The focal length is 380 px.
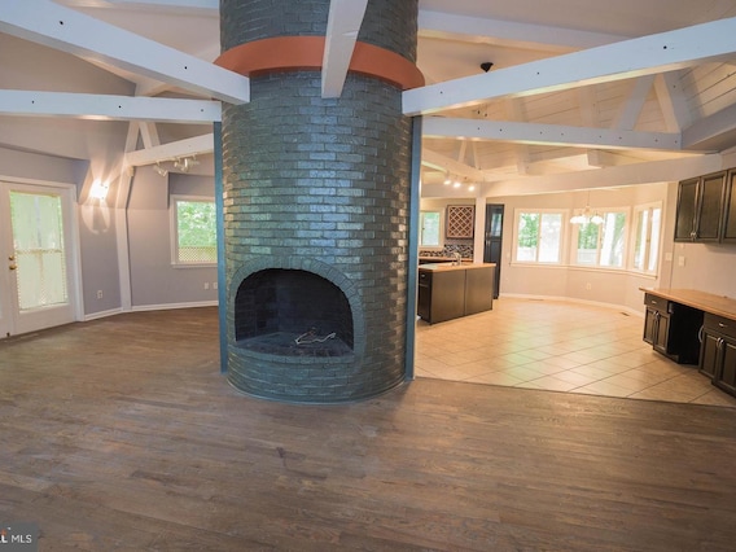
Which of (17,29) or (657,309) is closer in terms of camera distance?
(17,29)

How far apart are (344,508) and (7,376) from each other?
3.88 m

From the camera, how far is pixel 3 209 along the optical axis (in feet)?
16.3

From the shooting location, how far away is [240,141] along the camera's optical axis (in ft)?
10.8

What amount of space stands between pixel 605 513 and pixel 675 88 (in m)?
4.48

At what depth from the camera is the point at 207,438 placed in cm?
268

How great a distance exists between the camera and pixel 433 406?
3.26 metres

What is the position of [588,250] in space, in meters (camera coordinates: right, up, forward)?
(4.84, 0.56, 8.34)

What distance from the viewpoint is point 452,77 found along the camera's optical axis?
5.42m

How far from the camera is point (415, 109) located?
332 centimetres

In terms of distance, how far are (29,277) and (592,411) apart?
284 inches

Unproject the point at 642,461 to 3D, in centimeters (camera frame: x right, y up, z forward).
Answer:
(181, -123, 252)

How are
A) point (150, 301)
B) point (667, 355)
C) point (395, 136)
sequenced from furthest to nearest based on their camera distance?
point (150, 301)
point (667, 355)
point (395, 136)

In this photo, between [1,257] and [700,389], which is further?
[1,257]

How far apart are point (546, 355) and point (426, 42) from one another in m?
4.09

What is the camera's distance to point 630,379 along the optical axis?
4.03 m

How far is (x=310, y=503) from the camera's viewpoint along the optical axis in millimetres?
2062

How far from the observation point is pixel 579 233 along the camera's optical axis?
27.8 feet

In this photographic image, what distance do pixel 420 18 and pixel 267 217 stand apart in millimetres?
2431

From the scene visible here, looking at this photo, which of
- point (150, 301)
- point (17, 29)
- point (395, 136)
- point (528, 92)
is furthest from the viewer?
point (150, 301)

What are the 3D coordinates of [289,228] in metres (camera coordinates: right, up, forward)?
(-0.67, 0.40, 3.18)

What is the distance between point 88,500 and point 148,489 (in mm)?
286

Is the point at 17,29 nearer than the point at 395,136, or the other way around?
the point at 17,29
